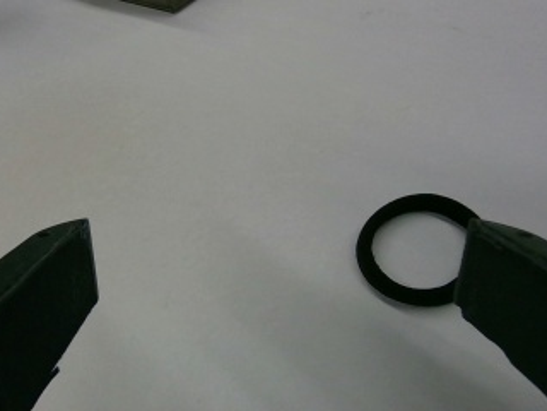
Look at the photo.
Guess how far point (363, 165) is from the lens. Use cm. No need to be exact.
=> Roughly 18 cm from the viewpoint.
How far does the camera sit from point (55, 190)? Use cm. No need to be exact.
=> 20 cm, roughly.
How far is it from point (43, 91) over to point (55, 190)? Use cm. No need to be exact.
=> That's roughly 12 cm.
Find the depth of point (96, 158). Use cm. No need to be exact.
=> It's 21 cm away.
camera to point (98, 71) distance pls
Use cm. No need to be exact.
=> I'd say 27 cm.
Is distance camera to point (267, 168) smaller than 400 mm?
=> Yes
